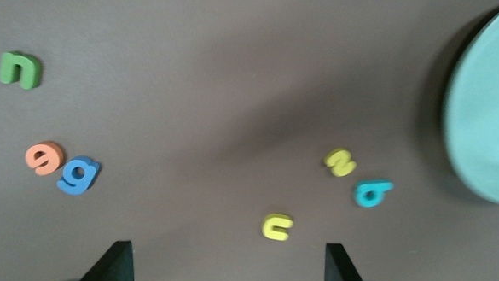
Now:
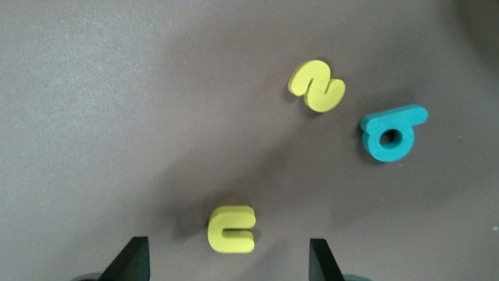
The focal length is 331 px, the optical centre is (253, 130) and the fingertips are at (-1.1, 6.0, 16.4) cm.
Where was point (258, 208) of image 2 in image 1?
[293, 218]
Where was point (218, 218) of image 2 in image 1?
[270, 219]
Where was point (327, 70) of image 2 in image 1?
[349, 156]
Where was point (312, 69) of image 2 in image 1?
[341, 154]
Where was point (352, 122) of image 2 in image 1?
[352, 183]
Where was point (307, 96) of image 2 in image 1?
[334, 167]
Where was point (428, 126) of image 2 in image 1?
[391, 192]
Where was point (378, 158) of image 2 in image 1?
[360, 204]
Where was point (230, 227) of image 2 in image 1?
[277, 225]
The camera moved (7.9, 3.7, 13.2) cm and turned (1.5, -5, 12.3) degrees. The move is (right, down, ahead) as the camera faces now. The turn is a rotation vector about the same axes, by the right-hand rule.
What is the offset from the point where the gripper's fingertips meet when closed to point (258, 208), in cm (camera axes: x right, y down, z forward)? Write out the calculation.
Match in image 1: (293, 218)
Lens distortion: small
With the camera's turn undone = (293, 218) rotated by (-1.5, 5, -12.3) degrees = (342, 215)
Shift in x = 342 − 258 = 84 px
Pixels from centre = 342 − 253 = 89 px
Depth = (focal length × move right − pixels from centre × move ahead) ÷ shift = (331 × 7.9 − 89 × 13.2) ÷ 84 = (2614.9 − 1174.8) ÷ 84 = 1440.1 ÷ 84 = 17.1 cm
Right of the camera = (x − centre x) × depth ÷ focal length = (258 − 253) × 17.1 ÷ 331 = 0.3 cm
Down from the camera = (y − centre y) × depth ÷ focal length = (208 − 130) × 17.1 ÷ 331 = 4.0 cm
Offset = (right, down, depth) − fingertips = (0.3, 4.0, 17.1) − (-1.1, 6.0, 16.4) = (1.4, -2.0, 0.7) cm
Would closing now pinch that exact spot? no
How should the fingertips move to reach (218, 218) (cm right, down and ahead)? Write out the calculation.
Match in image 1: (270, 219)
Lens distortion: small
With the camera's turn undone = (270, 219) rotated by (-1.5, 5, -12.3) degrees = (319, 220)
Shift in x = 319 − 218 = 101 px
Pixels from centre = 319 − 253 = 66 px
Depth = (focal length × move right − pixels from centre × move ahead) ÷ shift = (331 × 7.9 − 66 × 13.2) ÷ 101 = (2614.9 − 871.2) ÷ 101 = 1743.7 ÷ 101 = 17.3 cm
Right of the camera = (x − centre x) × depth ÷ focal length = (218 − 253) × 17.3 ÷ 331 = -1.8 cm
Down from the camera = (y − centre y) × depth ÷ focal length = (218 − 130) × 17.3 ÷ 331 = 4.6 cm
Offset = (right, down, depth) − fingertips = (-1.8, 4.6, 17.3) − (-1.1, 6.0, 16.4) = (-0.7, -1.4, 0.9) cm
Would closing now pinch that exact spot? maybe
